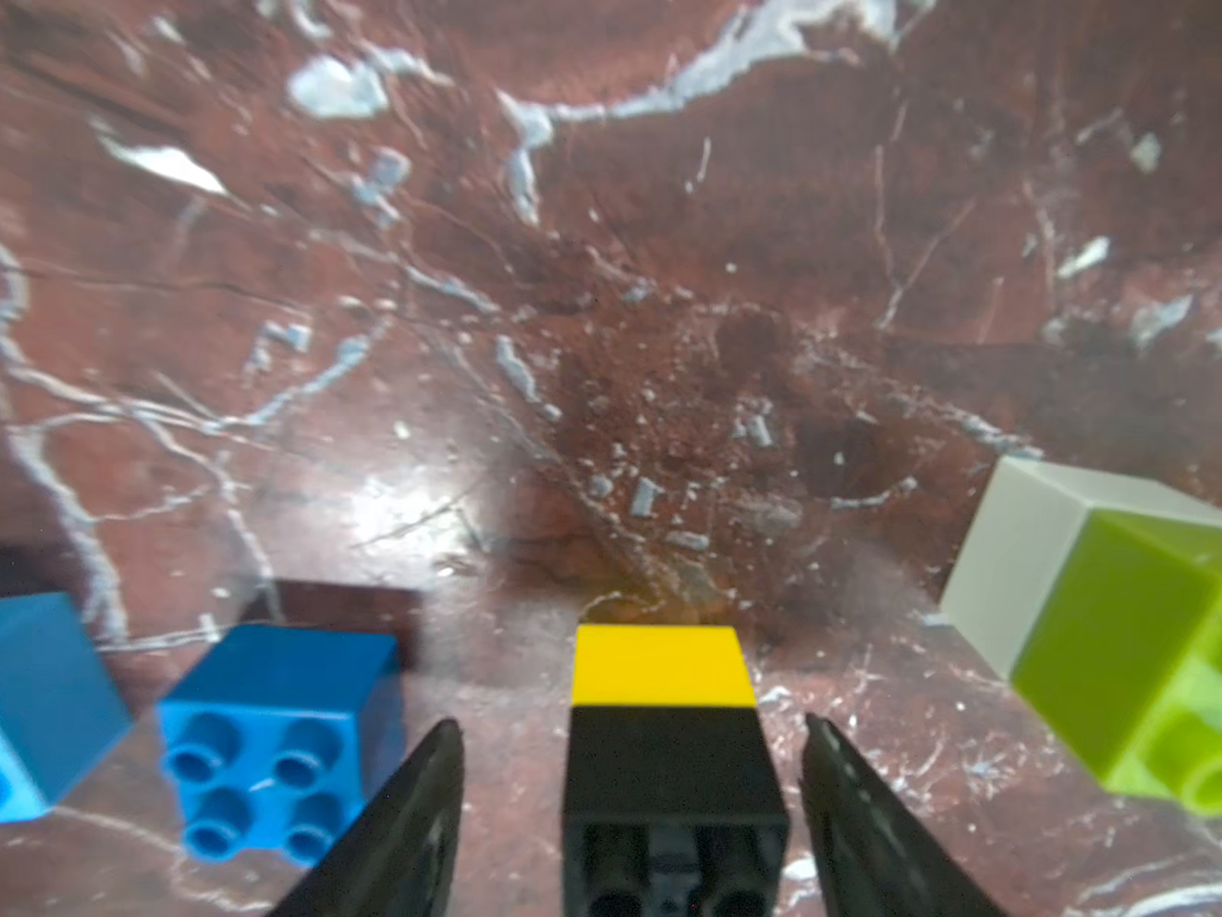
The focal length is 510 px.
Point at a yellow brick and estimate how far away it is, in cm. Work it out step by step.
Position in the image: (659, 663)
Endpoints: (574, 665), (746, 667)
Size in pixels = sqrt((746 - 574)^2 + (667 - 665)^2) = 172 px
Physical size ≈ 3.0 cm
Depth = focal length * physical size / size in pixels = 510 * 3.0 / 172 = 8.9 cm
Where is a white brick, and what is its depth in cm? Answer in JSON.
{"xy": [1021, 540], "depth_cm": 8.8}
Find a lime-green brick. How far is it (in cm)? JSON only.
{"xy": [1195, 636], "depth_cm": 6.2}
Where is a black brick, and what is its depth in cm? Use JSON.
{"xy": [671, 763], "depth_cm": 7.4}
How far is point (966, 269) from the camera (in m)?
0.084
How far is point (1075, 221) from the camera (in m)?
0.082
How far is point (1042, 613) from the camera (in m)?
0.083
